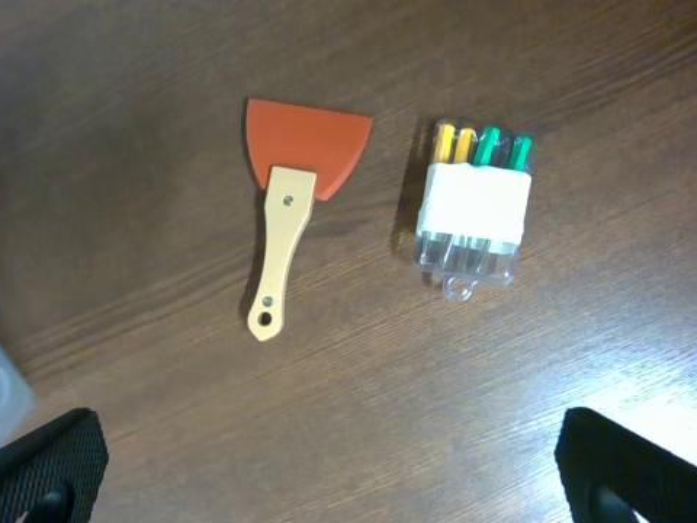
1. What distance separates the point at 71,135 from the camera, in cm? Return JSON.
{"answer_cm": 38.1}
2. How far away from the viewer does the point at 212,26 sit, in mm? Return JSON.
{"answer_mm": 383}
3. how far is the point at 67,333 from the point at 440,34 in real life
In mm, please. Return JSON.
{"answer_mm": 382}
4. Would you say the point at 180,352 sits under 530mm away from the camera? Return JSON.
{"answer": true}
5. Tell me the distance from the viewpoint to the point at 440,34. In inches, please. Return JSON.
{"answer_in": 14.7}
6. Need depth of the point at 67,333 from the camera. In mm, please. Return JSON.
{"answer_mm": 367}
